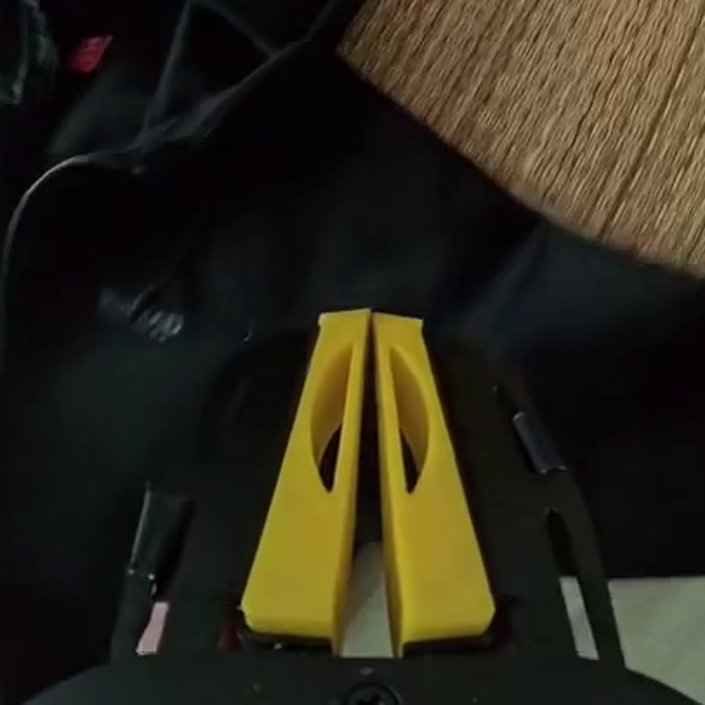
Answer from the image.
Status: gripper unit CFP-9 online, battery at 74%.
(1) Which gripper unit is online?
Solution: CFP-9
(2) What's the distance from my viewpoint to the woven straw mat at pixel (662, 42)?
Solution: 0.193 m
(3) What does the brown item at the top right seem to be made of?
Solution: It seems to be made of woven straw or a similar fibre.
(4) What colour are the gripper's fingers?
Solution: Yellow
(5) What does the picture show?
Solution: A gripper with two tapered jaws is held over dark fabric, with a woven, curved-edged item at the top right and a pale surface at the bottom right.
